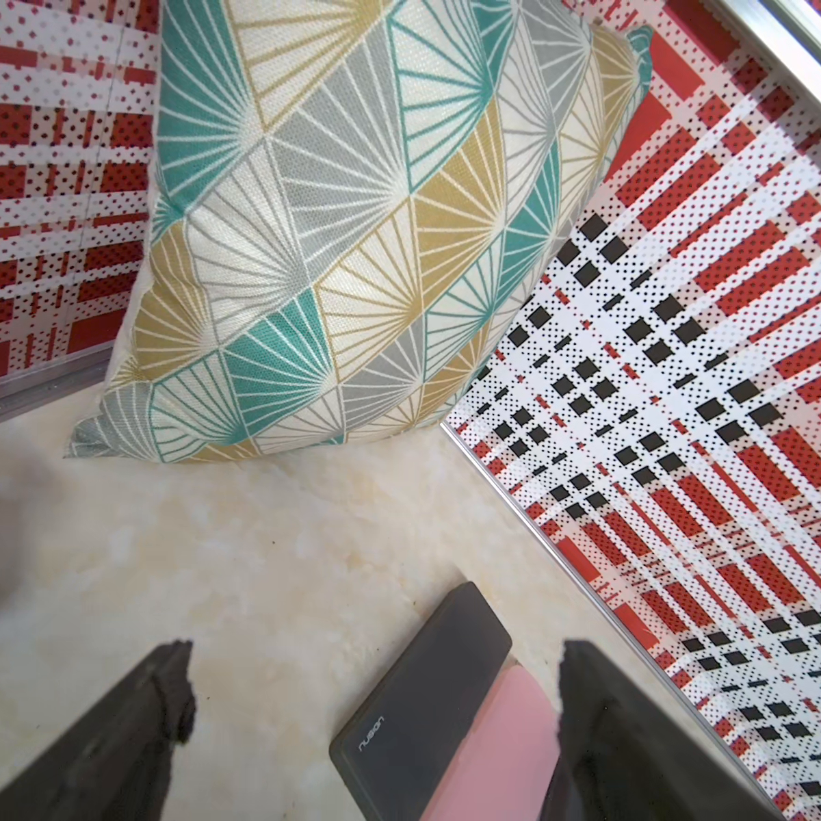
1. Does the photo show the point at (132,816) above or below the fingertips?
below
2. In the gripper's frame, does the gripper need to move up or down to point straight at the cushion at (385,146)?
up
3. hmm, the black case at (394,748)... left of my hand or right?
right
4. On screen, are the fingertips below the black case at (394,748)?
nope
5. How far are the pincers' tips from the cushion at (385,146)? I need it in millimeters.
225
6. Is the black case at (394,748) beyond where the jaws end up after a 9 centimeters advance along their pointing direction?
yep
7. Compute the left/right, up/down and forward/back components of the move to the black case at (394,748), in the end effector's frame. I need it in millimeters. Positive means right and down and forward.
16, 255, 123
